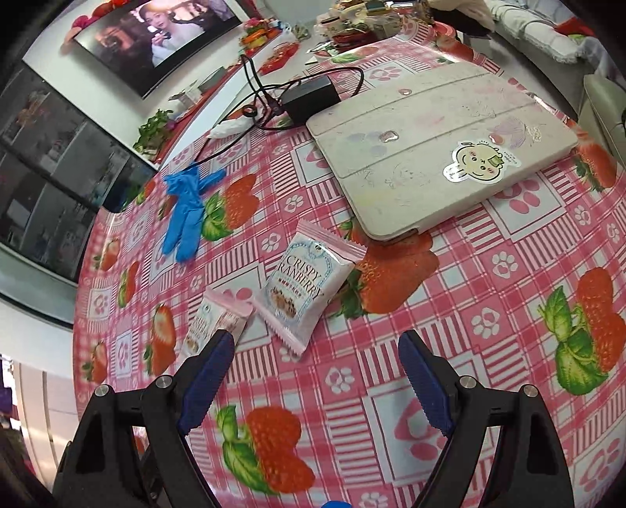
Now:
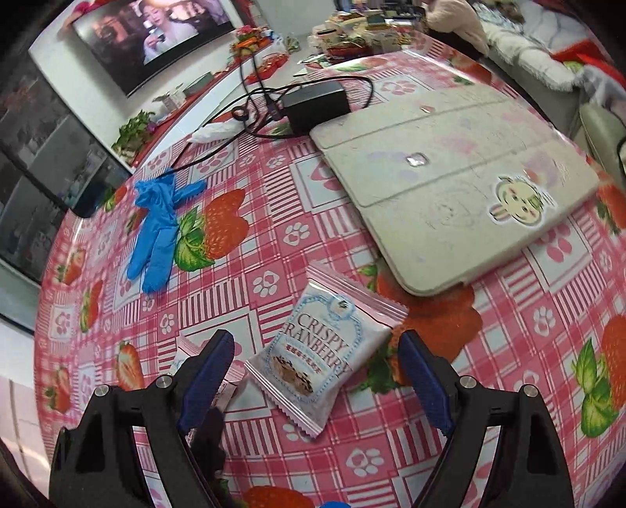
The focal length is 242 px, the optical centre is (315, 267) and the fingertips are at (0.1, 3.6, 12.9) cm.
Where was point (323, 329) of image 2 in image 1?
[304, 265]
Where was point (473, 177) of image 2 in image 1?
[436, 145]
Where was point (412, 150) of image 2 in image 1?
[385, 129]
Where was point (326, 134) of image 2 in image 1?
[318, 123]
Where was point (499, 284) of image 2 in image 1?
[457, 231]
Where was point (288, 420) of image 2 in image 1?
[283, 344]
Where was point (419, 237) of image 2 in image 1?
[382, 196]
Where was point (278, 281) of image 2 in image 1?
[280, 239]
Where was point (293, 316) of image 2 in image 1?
[283, 258]
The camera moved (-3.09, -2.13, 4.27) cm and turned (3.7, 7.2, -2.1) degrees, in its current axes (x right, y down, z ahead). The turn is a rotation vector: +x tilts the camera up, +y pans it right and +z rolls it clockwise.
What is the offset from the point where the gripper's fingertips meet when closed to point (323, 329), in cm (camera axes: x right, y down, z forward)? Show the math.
Same point in image 1: (304, 265)
Lens distortion: small
With the camera's turn undone = (304, 265) rotated by (-3.7, -7.2, 2.1) degrees = (273, 280)
Shift in x = 273 − 323 = -50 px
Pixels from centre = 273 − 315 = -42 px
Depth = (focal length × move right − pixels from centre × move ahead) ÷ shift = (242 × (-3.09) − (-42) × 4.27) ÷ (-50) = (-747.78 − (-179.34)) ÷ (-50) = -568.44 ÷ (-50) = 11.4 cm
Right of the camera = (x − centre x) × depth ÷ focal length = (323 − 315) × 11.4 ÷ 242 = 0.4 cm
Down from the camera = (y − centre y) × depth ÷ focal length = (329 − 267) × 11.4 ÷ 242 = 2.9 cm
From the fingertips = (right, down, depth) − fingertips = (0.4, 2.9, 11.4) − (0.1, 3.6, 12.9) = (0.3, -0.7, -1.5) cm
Is that point where the fingertips would close? maybe
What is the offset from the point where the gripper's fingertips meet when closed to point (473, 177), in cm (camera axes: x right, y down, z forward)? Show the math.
Same point in image 1: (436, 145)
Lens distortion: too large to triangulate
Estimated depth ≈ 13.4 cm
Right of the camera ≈ 11.0 cm
Down from the camera ≈ -6.3 cm
From the fingertips = (right, down, depth) − fingertips = (11.0, -6.3, 13.4) − (0.1, 3.6, 12.9) = (10.9, -9.9, 0.5) cm
Is that point where the fingertips would close? no
